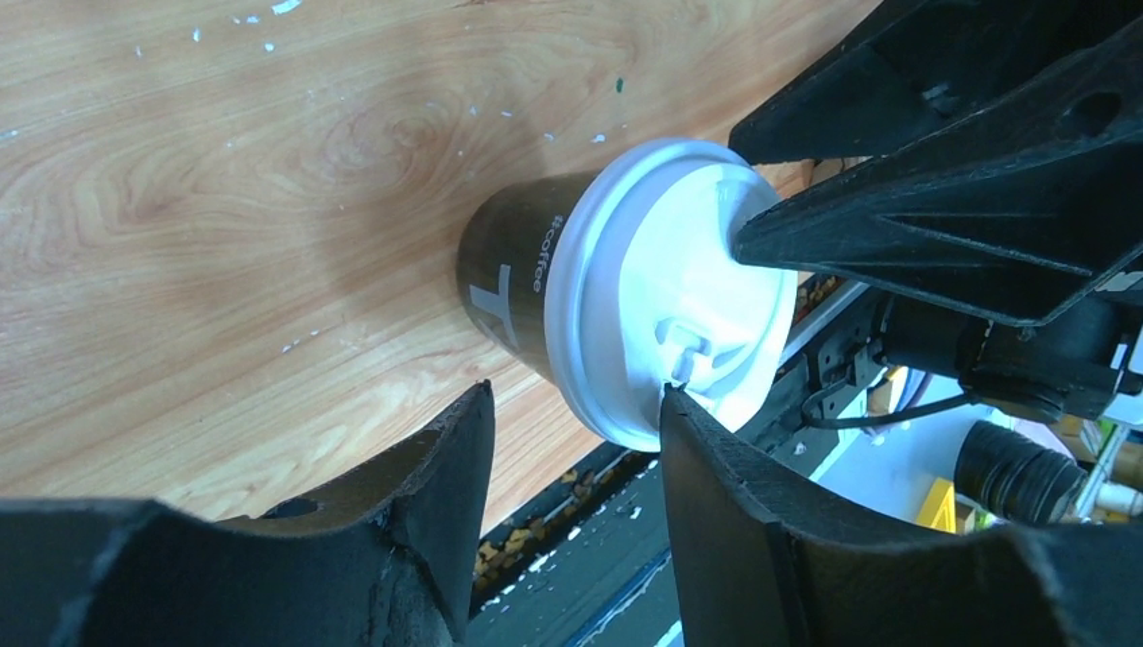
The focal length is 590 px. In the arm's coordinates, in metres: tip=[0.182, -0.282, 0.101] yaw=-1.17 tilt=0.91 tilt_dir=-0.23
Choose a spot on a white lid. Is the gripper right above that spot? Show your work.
White lid: at (665, 313)
Where the gripper would land: (576, 397)
Offset right in the image ~ 0.019 m
Offset up in the image ~ 0.021 m
Image right, in the arm's axes = (cos(yaw), sin(yaw)) = (cos(-1.17), sin(-1.17)) = (0.390, -0.921)
Image up, in the arm's axes = (-sin(yaw), cos(yaw)) = (0.921, 0.390)
Move = offset right * image right + offset up * image up = 0.019 * (0.390, -0.921) + 0.021 * (0.921, 0.390) = (0.027, -0.009) m
Target = tip + move = (0.182, -0.282) + (0.027, -0.009) = (0.209, -0.291) m
Length of the move = sqrt(0.027**2 + (-0.009)**2) = 0.028 m
Lined up (within 0.02 m)? 0.028 >= 0.02, so no
